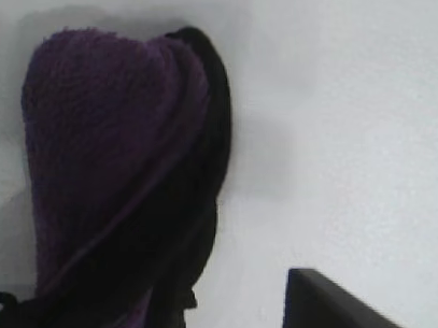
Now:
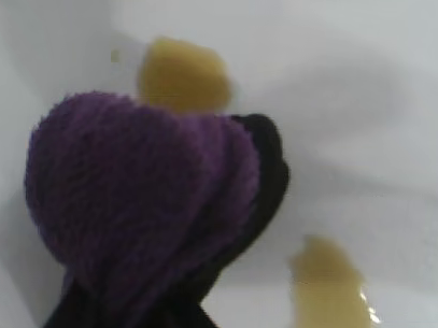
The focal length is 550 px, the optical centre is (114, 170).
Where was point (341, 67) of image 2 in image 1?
out of view
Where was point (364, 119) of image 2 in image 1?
out of view
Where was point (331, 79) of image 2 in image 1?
out of view
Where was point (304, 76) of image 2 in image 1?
out of view
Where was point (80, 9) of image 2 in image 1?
out of view
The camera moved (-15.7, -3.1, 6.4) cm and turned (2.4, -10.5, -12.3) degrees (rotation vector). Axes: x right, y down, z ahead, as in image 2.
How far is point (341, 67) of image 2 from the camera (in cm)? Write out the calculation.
Same point in image 1: out of view, so can't triangulate
Depth by eye ≈ 13.6 cm
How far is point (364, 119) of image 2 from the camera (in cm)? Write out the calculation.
Same point in image 1: out of view, so can't triangulate
Depth by eye ≈ 13.6 cm
